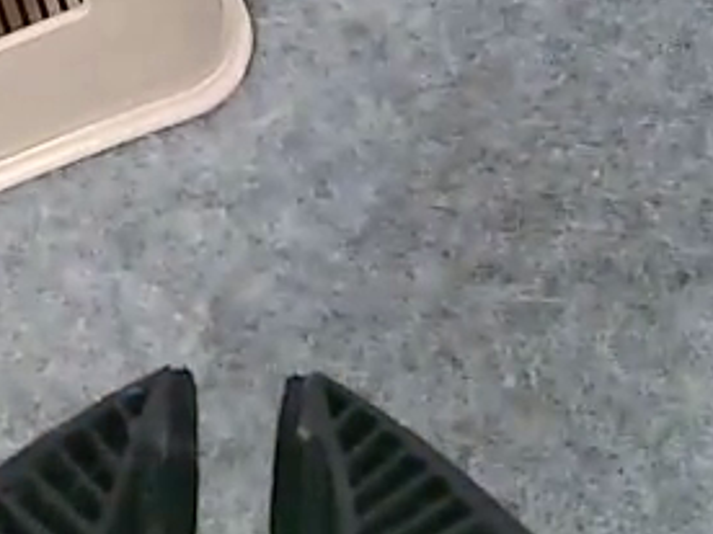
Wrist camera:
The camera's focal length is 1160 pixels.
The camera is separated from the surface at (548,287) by 24.1 cm.
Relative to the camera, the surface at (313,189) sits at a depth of 24.9 cm.
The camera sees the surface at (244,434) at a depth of 23.7 cm.
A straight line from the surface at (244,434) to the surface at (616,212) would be 8.9 cm long.
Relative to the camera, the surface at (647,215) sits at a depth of 24.4 cm.
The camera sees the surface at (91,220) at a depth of 25.0 cm.
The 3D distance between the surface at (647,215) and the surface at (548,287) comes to 2.5 cm.
